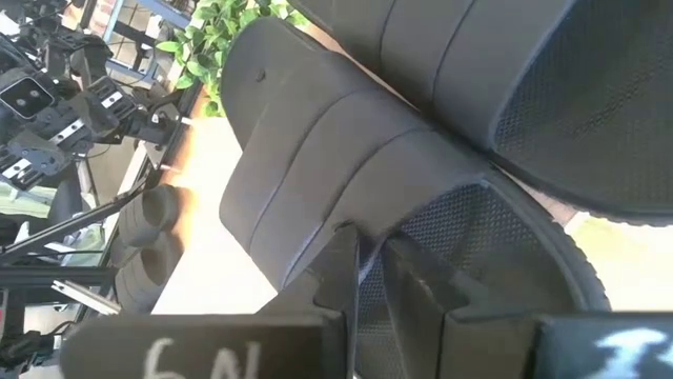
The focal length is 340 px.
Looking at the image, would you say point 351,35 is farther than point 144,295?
No

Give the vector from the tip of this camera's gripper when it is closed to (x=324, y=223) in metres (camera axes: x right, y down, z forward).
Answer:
(-0.014, -0.007, 0.010)

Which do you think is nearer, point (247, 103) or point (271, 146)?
point (271, 146)

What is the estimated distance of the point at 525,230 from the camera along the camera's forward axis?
10.5 centimetres

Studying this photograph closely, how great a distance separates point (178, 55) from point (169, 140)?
34.9 cm

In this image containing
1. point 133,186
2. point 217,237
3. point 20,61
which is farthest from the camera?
point 133,186

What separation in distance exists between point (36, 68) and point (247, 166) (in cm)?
50.0

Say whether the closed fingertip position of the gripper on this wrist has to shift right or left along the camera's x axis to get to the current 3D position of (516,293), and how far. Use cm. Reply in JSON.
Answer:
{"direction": "right", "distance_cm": 4.7}

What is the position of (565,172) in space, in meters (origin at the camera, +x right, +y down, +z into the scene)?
(0.076, -0.006, 0.111)

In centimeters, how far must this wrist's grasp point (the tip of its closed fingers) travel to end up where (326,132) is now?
4.3

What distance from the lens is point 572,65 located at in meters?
0.113

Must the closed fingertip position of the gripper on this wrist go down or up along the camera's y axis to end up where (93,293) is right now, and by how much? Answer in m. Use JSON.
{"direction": "down", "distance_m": 0.206}

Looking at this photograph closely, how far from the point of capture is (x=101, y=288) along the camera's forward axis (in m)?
0.759

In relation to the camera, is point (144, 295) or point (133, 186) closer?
point (144, 295)

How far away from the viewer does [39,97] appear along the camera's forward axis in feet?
1.457

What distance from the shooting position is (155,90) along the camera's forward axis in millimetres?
742

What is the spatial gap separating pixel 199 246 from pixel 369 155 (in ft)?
0.712

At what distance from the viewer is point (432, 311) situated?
65 millimetres

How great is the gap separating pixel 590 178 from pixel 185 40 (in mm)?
387

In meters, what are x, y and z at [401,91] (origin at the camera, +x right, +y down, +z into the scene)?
(0.026, -0.038, 0.131)

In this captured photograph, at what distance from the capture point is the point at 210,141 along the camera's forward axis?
1.960 ft

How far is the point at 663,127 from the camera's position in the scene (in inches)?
3.91

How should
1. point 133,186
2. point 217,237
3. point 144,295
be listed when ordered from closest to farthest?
point 217,237
point 144,295
point 133,186

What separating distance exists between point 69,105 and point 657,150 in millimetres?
590

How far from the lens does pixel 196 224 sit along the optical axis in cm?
57.9

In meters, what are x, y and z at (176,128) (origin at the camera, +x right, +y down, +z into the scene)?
(-0.311, -0.119, 0.671)

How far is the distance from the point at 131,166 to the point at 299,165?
0.869 metres
